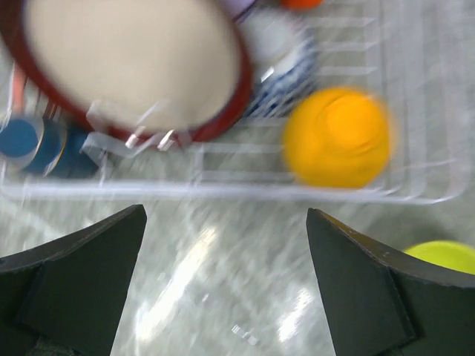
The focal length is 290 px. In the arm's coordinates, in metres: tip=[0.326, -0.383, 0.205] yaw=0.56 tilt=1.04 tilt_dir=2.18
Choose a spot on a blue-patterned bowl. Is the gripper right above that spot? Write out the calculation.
Blue-patterned bowl: pixel (284, 64)
Where the gripper would land: (244, 220)
Error right in the picture ≈ 0.041 m
Error up in the picture ≈ 0.149 m
Picture right, in the arm's axes = (cos(yaw), sin(yaw)) = (cos(0.56), sin(0.56)) = (0.847, 0.531)
Picture up, in the arm's axes = (-sin(yaw), cos(yaw)) = (-0.531, 0.847)
Move = error right × picture right + error up × picture up = 0.041 × (0.847, 0.531) + 0.149 × (-0.531, 0.847) = (-0.044, 0.148) m
Goal = tip + move = (0.326, -0.383) + (-0.044, 0.148) = (0.282, -0.235) m
Length of the move = √((-0.044)² + 0.148²) = 0.154 m
Lined up (within 0.02 m)? 0.154 ≥ 0.02, so no
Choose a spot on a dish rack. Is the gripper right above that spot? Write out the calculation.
Dish rack: pixel (396, 48)
Where the gripper would land: (244, 220)
Error right in the picture ≈ 0.178 m
Error up in the picture ≈ 0.203 m
Picture right, in the arm's axes = (cos(yaw), sin(yaw)) = (cos(0.56), sin(0.56)) = (0.847, 0.531)
Picture up, in the arm's axes = (-sin(yaw), cos(yaw)) = (-0.531, 0.847)
Move = error right × picture right + error up × picture up = 0.178 × (0.847, 0.531) + 0.203 × (-0.531, 0.847) = (0.043, 0.266) m
Goal = tip + move = (0.326, -0.383) + (0.043, 0.266) = (0.369, -0.117) m
Length of the move = √(0.043² + 0.266²) = 0.269 m
Lined up (within 0.02 m)? 0.269 ≥ 0.02, so no
